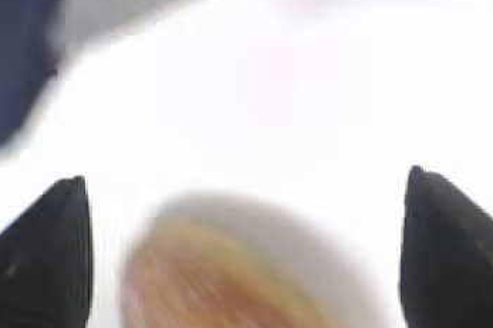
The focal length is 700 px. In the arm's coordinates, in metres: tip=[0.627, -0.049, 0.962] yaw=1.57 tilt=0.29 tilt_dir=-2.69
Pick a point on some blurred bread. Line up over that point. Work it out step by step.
Blurred bread: pixel (247, 325)
Going straight down, the gripper lands at: (288, 68)
Offset right in the picture ≈ -0.012 m
Offset up in the picture ≈ -0.087 m
Picture right, in the arm's axes = (cos(yaw), sin(yaw)) = (cos(1.57), sin(1.57)) = (0.001, 1.000)
Picture up, in the arm's axes = (-sin(yaw), cos(yaw)) = (-1.000, 0.001)
Move = offset right × picture right + offset up × picture up = -0.012 × (0.001, 1.000) + (-0.087) × (-1.000, 0.001) = (0.087, -0.012) m
Goal = tip + move = (0.627, -0.049) + (0.087, -0.012) = (0.714, -0.061) m
Length of the move = √(0.087² + (-0.012)²) = 0.088 m
Already lined up (within 0.02 m)? 0.088 ≥ 0.02, so no
